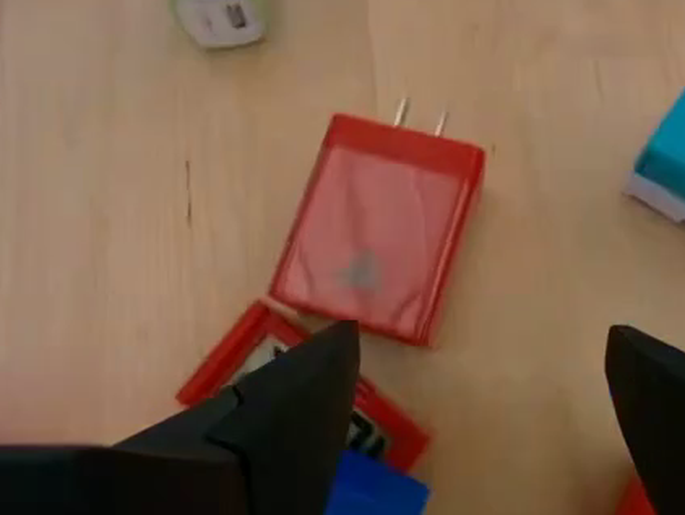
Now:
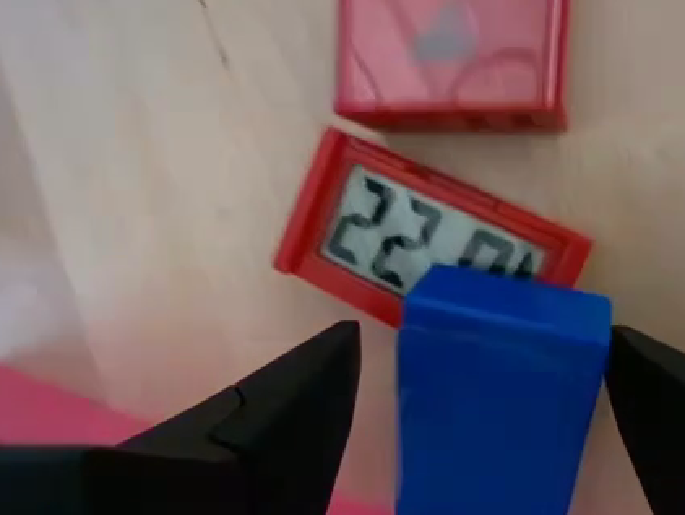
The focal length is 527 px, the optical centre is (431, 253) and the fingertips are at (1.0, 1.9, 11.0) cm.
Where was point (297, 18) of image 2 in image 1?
[261, 209]
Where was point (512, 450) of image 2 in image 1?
out of view
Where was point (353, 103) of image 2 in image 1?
[284, 292]
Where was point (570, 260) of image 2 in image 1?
[409, 449]
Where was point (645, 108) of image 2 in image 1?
[488, 348]
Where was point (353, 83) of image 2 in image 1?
[288, 277]
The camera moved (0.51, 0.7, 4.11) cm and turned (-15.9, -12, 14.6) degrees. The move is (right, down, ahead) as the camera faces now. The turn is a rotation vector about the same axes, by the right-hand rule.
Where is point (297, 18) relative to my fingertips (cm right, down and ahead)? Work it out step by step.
Same point in image 1: (261, 209)
Lens distortion: small
Without the rotation = (261, 209) rotated by (15.9, 12, -14.6) degrees = (346, 93)
Parallax in y = 93 − 18 = 75 px
Pixels from centre = 93 − 253 = -160 px
Depth = (focal length × move down − pixels from centre × move ahead) ÷ parallax = (527 × 0.7 − (-160) × 4.11) ÷ 75 = (368.9 − (-657.6)) ÷ 75 = 1026.5 ÷ 75 = 13.7 cm
Right of the camera = (x − centre x) × depth ÷ focal length = (297 − 431) × 13.7 ÷ 527 = -3.5 cm
Down from the camera = (y − centre y) × depth ÷ focal length = (18 − 253) × 13.7 ÷ 527 = -6.1 cm
Offset = (right, down, depth) − fingertips = (-3.5, -6.1, 13.7) − (1.0, 1.9, 11.0) = (-4.5, -8.0, 2.7) cm
Between the fingers? no
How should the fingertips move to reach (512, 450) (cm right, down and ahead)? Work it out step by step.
Same point in image 1: out of view, so can't triangulate
Depth by eye ≈ 9.7 cm
Right of the camera = (x − centre x) × depth ÷ focal length = (512 − 431) × 9.7 ÷ 527 = 1.5 cm
Down from the camera = (y − centre y) × depth ÷ focal length = (450 − 253) × 9.7 ÷ 527 = 3.6 cm
Offset = (right, down, depth) − fingertips = (1.5, 3.6, 9.7) − (1.0, 1.9, 11.0) = (0.5, 1.7, -1.3) cm
Between the fingers? maybe
